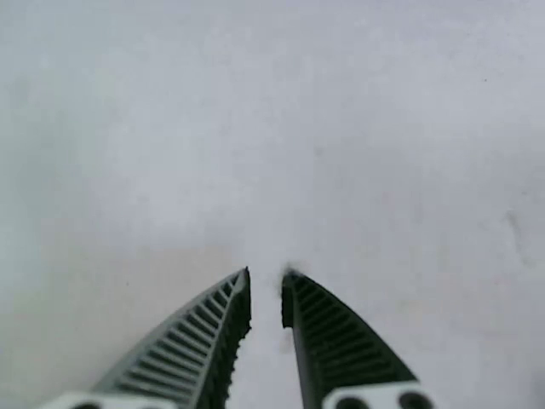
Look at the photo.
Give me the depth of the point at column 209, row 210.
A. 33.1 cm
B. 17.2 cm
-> B
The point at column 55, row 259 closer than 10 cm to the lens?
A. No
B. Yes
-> A
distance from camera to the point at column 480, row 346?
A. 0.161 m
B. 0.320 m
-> A
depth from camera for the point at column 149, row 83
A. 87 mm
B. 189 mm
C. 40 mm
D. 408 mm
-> B
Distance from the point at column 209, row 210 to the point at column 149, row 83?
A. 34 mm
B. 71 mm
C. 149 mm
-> B
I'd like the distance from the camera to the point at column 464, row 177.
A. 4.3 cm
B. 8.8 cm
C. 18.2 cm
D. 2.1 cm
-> C
